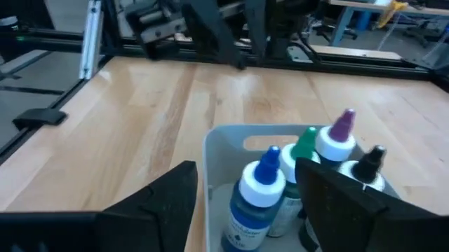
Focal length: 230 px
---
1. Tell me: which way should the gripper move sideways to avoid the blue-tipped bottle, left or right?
Left
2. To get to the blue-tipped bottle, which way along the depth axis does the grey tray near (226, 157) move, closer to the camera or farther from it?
Closer
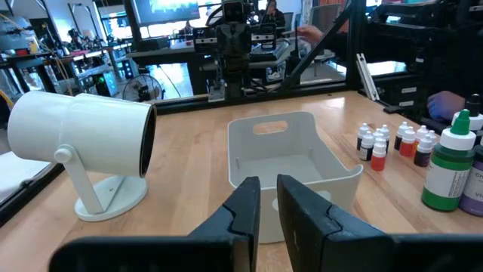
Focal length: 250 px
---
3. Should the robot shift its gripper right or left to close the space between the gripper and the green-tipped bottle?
Right
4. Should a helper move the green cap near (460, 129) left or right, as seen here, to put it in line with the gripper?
Left
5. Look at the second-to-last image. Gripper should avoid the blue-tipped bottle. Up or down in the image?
Up
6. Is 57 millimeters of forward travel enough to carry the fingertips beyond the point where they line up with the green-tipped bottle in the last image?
No
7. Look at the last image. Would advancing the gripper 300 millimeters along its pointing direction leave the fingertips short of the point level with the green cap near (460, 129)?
No
